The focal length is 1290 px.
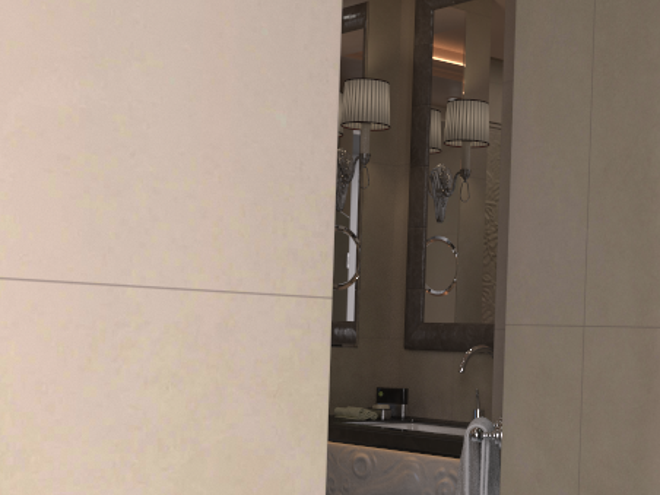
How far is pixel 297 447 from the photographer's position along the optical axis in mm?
1184

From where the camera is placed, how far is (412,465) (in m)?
3.85

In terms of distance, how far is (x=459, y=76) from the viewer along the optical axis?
4.57m

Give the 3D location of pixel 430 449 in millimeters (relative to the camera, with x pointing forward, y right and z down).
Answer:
(3755, 292, 590)

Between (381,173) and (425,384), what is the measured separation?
0.80 meters

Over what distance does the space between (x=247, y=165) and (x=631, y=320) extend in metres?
1.21

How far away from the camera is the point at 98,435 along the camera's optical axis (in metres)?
1.07

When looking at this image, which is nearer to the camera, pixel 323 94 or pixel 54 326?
pixel 54 326

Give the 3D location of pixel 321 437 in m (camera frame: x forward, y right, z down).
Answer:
(1.20, -0.01, 0.18)

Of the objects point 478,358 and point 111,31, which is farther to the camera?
point 478,358

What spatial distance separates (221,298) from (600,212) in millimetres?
1277

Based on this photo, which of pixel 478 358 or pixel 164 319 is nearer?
pixel 164 319

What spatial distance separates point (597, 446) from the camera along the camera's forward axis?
224 centimetres

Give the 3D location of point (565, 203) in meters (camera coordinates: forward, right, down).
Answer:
(2.35, 0.43, -0.08)

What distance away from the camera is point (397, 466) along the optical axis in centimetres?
391

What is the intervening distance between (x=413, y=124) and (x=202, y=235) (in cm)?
363

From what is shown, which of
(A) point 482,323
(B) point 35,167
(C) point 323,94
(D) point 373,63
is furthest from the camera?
(D) point 373,63

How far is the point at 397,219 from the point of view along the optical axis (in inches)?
189

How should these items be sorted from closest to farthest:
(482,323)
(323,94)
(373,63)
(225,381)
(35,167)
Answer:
(35,167) < (225,381) < (323,94) < (482,323) < (373,63)

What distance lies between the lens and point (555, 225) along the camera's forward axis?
2364 mm

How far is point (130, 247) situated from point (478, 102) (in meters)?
3.48

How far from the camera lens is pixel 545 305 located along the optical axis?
2368 mm

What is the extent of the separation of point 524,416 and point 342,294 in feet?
7.56
